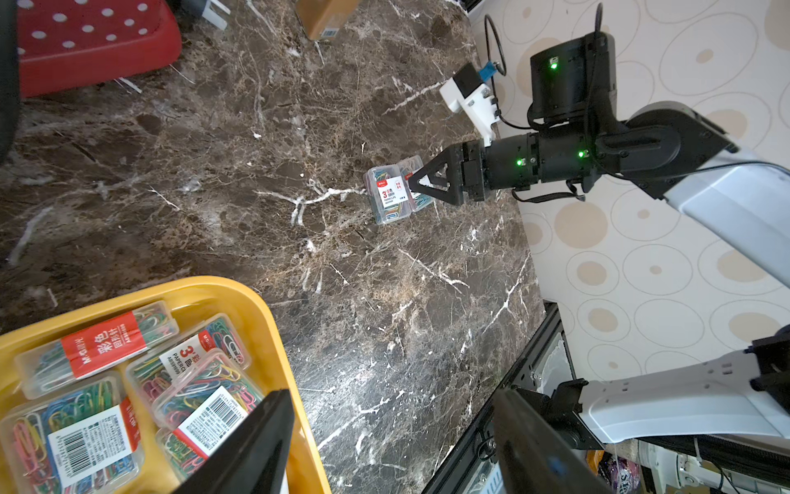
Operator: does the yellow tray @ (248, 314) fall within 0.3 m of gripper tips
Yes or no?
Robot: Yes.
